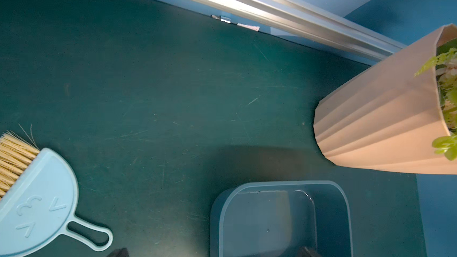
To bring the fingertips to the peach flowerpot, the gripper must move 24.2 centimetres right, 0.2 centimetres up and 18.6 centimetres forward.
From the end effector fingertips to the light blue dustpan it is 22.8 centimetres.
